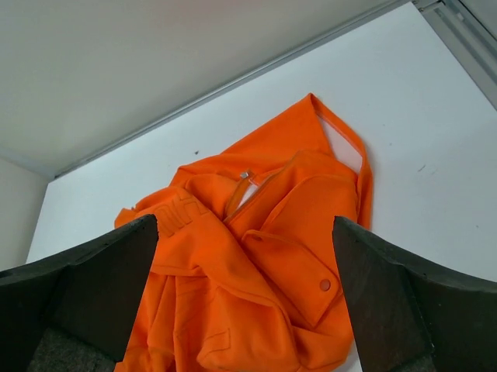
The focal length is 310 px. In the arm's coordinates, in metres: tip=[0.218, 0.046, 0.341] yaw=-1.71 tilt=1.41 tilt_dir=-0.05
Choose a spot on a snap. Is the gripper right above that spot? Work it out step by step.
Snap: at (324, 285)
Spot straight below the gripper: (369, 306)
Gap right in the picture ≈ -0.048 m
Gap up in the picture ≈ 0.025 m
Picture right, in the arm's axes = (cos(yaw), sin(yaw)) = (cos(-1.71), sin(-1.71)) = (-0.139, -0.990)
Picture up, in the arm's axes = (-sin(yaw), cos(yaw)) = (0.990, -0.139)
Move = gap right × picture right + gap up × picture up = -0.048 × (-0.139, -0.990) + 0.025 × (0.990, -0.139) = (0.031, 0.044) m
Goal = tip + move = (0.218, 0.046) + (0.031, 0.044) = (0.249, 0.090) m
Length of the move = √(0.031² + 0.044²) = 0.054 m
Lined up (within 0.02 m)? 0.054 ≥ 0.02, so no
